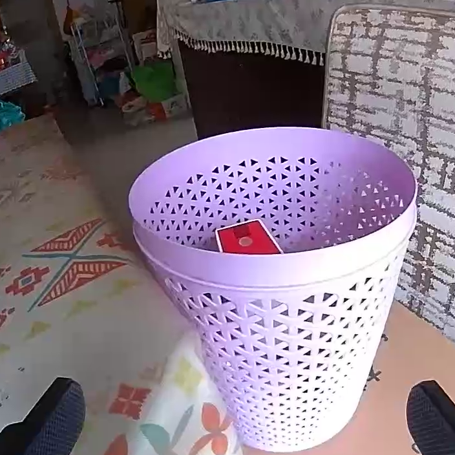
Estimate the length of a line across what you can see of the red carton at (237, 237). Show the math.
Real size ≈ 4.3 cm
Opposite edges: (216, 238), (271, 236)
Size in the image = sqrt((271 - 216)^2 + (238 - 236)^2) = 55 px
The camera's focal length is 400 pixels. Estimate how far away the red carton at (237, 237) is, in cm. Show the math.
Distance = focal length * real size / size in the image = 400 * 4.3 / 55 = 31.3 cm
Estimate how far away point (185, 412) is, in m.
0.186
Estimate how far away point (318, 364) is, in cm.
26.6
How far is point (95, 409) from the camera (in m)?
0.174
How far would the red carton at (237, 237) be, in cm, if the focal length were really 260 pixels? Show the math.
Distance = focal length * real size / size in the image = 260 * 4.3 / 55 = 20.3 cm
